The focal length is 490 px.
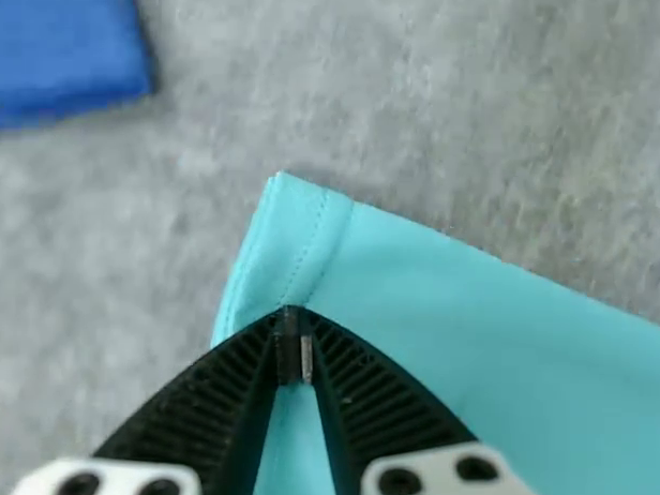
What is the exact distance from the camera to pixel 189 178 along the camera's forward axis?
11.5 centimetres

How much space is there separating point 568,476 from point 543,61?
10.7 cm

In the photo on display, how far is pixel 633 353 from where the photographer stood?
0.423 feet

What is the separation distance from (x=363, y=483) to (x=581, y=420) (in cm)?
8.5

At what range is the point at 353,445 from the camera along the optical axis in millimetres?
83

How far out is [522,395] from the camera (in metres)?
0.129

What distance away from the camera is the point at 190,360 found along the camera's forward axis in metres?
0.119

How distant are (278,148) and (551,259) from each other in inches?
2.91

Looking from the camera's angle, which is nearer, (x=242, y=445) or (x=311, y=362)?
(x=242, y=445)

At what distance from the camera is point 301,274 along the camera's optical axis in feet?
0.387

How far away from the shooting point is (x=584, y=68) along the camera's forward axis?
0.122m

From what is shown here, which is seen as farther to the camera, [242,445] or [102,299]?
[102,299]

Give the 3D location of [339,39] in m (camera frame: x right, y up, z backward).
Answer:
(0.002, 0.050, -0.116)

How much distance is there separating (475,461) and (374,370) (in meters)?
0.028

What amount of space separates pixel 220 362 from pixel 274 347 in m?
0.015

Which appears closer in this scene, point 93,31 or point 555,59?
point 93,31

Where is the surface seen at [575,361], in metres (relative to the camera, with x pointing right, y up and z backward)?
(0.064, -0.030, -0.129)

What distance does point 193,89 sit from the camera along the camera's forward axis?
0.372 ft

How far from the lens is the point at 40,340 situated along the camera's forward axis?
116mm

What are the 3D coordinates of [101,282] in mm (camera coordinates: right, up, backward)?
(-55, -8, -115)

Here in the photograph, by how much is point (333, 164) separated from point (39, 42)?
6.7 cm
